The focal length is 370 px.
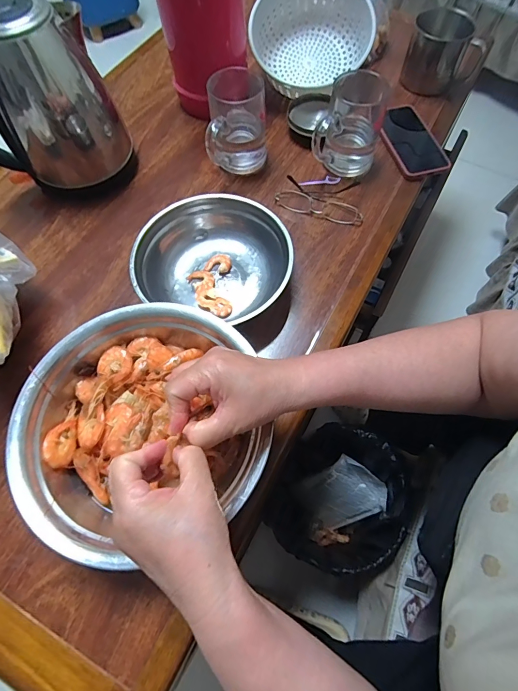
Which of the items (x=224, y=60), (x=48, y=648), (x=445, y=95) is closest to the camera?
(x=48, y=648)

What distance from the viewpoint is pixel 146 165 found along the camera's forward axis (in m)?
0.622

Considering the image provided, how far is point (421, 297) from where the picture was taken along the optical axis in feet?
3.612

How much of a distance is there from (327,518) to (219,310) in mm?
512

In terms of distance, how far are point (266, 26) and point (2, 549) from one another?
86.7 cm

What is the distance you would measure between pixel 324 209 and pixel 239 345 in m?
0.281

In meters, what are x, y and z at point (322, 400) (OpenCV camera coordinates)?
(0.057, 0.049, 0.330)

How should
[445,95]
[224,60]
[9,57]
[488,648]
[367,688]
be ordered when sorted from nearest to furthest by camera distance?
[488,648] < [367,688] < [9,57] < [224,60] < [445,95]

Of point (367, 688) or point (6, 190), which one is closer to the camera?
point (367, 688)

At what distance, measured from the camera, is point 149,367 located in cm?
42.8

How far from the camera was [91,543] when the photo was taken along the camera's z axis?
34.1 centimetres

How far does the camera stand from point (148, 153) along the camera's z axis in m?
0.631

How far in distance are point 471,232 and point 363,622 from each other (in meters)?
1.057

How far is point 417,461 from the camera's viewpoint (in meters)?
0.804

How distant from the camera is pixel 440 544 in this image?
0.383 meters

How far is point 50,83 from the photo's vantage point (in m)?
0.480

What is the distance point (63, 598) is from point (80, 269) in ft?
1.305

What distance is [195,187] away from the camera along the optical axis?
0.588 metres

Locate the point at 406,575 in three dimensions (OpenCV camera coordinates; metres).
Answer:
(0.224, 0.347, 0.555)

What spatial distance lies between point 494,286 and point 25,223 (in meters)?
0.955

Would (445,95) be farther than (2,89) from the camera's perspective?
Yes

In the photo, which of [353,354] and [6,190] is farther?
[6,190]

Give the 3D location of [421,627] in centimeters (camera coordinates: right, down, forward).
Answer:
(21.5, 37.0, 48.3)
